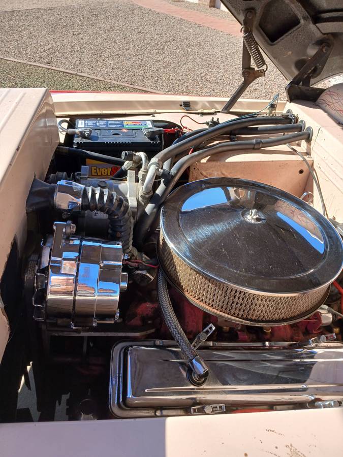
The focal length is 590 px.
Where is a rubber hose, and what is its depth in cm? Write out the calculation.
Location: (194, 158)
Endpoints: (134, 230), (307, 131)
Apparent span = √((307 − 134)² + (230 − 131)²) = 199 px
Real span ≈ 43.0 cm
Distance from the camera = focal length × real span / apparent span = 590 × 43.0 / 199 = 127.5 cm
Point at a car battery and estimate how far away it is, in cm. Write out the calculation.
Location: (118, 136)
Endpoints: (74, 135), (162, 138)
Apparent span = √((162 − 74)² + (138 − 135)²) = 88 px
Real span ≈ 21.7 cm
Distance from the camera = focal length × real span / apparent span = 590 × 21.7 / 88 = 145.5 cm
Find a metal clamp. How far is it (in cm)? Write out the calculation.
Location: (316, 340)
Endpoints: (291, 345), (335, 335)
Apparent span = √((335 − 291)² + (345 − 335)²) = 45 px
Real span ≈ 8.8 cm
Distance from the camera = focal length × real span / apparent span = 590 × 8.8 / 45 = 115.4 cm
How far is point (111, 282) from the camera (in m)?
1.00
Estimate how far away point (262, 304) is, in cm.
101.0
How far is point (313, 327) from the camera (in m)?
1.20
